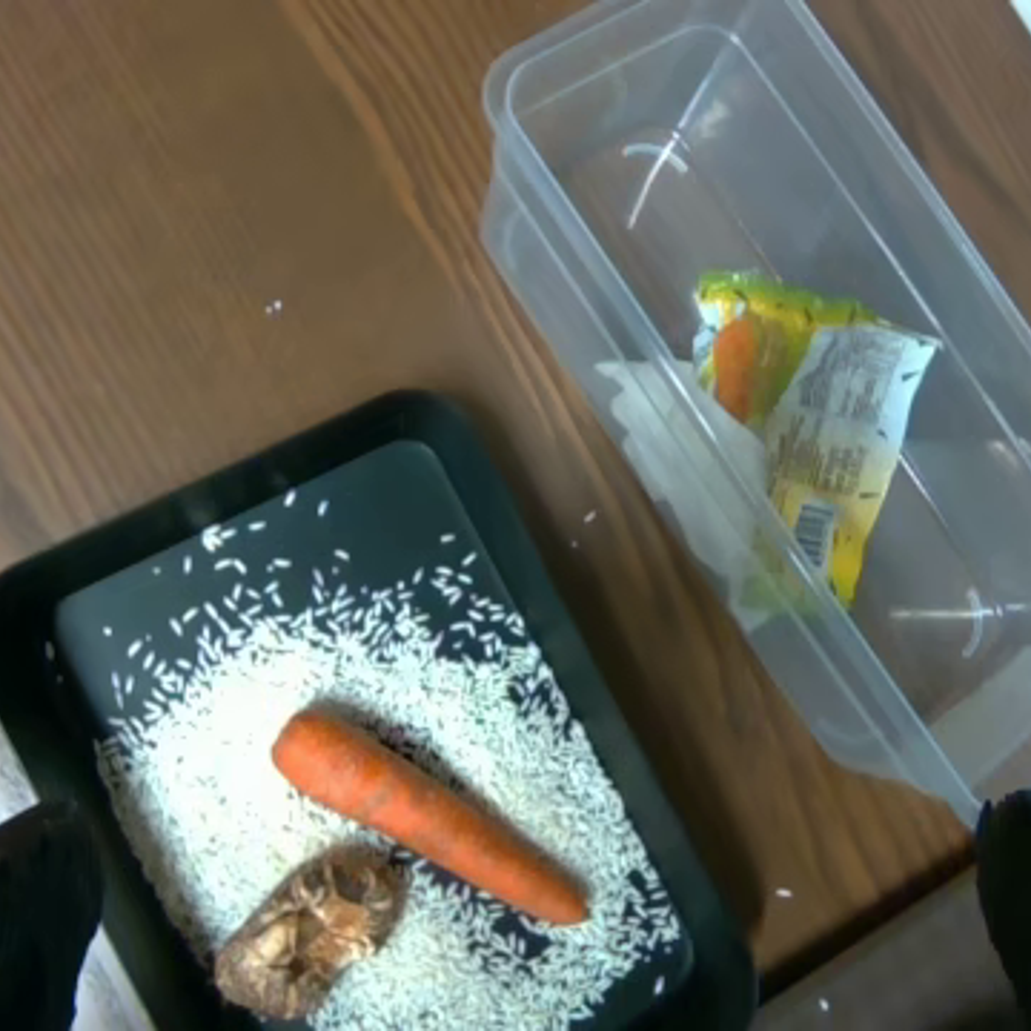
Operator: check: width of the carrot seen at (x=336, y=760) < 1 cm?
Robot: No.
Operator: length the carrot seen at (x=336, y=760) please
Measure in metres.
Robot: Approximately 0.133 m.
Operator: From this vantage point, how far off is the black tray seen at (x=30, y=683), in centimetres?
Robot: I'd estimate 33.0 cm.
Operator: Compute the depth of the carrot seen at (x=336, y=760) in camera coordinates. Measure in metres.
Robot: It's 0.332 m away.
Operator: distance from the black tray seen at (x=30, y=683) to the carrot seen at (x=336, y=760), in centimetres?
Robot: I'd say 11.3 cm.
